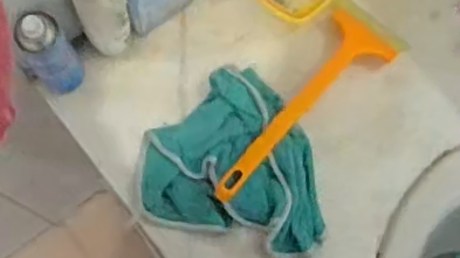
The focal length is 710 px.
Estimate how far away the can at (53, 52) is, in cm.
77.9
